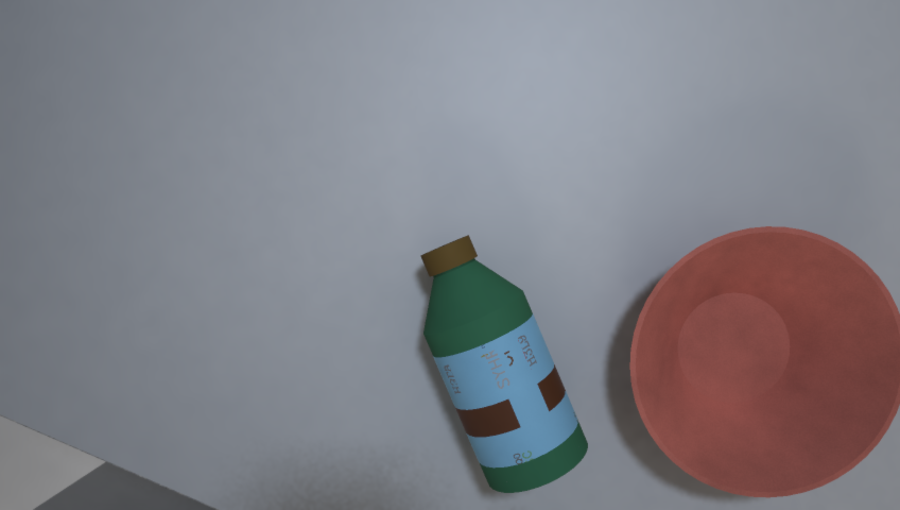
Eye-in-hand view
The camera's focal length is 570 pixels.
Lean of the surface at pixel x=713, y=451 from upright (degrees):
43
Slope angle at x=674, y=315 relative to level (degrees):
47
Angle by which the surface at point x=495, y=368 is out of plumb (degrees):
89
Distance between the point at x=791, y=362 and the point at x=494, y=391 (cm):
19
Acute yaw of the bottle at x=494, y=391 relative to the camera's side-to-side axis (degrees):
67
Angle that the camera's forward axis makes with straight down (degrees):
3
